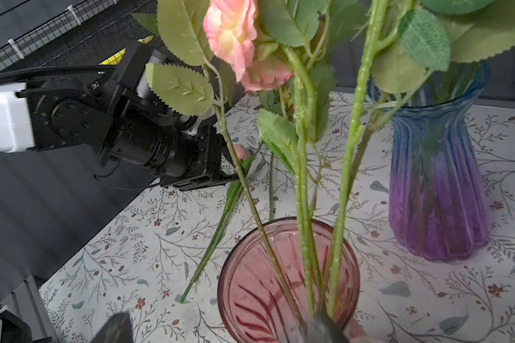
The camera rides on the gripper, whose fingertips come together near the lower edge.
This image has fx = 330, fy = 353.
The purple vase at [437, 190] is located 34 cm from the end effector's fingertips.
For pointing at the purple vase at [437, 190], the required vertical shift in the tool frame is down.
